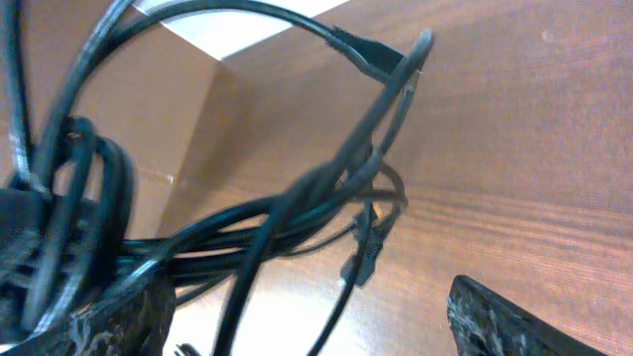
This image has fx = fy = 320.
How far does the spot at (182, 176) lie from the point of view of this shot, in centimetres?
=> 94.1 centimetres
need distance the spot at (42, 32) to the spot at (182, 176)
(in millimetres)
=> 465 millimetres
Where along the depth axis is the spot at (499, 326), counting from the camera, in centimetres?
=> 7.1 centimetres
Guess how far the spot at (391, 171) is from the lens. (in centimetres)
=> 43.2 centimetres
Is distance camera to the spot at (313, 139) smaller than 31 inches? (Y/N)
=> Y
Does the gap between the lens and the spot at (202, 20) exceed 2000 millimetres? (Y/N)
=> N
